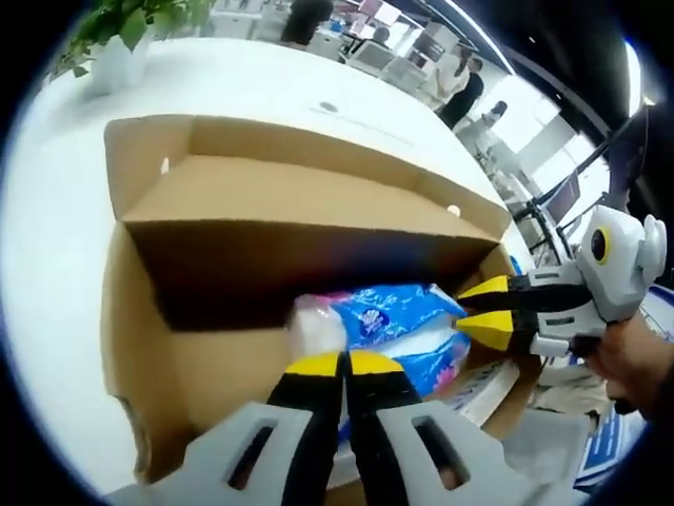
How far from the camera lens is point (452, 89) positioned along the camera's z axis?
2.008 meters

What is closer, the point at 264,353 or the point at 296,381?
the point at 296,381

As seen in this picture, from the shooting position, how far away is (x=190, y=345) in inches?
4.34

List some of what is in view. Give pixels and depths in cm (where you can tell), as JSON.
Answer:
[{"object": "brown cardboard shoe box", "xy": [136, 316]}, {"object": "soft blue-and-white tissue pack", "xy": [395, 316], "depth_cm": 13.3}, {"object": "potted plant", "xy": [122, 36]}]

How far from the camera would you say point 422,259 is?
0.519 feet

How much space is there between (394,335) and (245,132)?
214mm

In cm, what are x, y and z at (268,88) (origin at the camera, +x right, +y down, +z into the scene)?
(-14.6, -30.8, 31.8)

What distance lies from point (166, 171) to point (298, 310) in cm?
12.8

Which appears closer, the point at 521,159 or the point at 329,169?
the point at 329,169

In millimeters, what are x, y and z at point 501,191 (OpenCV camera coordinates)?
(1751, -673, 1972)

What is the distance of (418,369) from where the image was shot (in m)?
0.126

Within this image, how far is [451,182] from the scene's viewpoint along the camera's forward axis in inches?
10.24

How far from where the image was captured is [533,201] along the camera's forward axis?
66.6 cm

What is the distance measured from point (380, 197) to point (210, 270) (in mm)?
142

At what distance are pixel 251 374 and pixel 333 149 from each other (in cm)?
22.6

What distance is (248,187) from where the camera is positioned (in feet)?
0.372

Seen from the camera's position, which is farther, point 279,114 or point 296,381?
point 279,114

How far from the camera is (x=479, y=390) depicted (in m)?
0.124
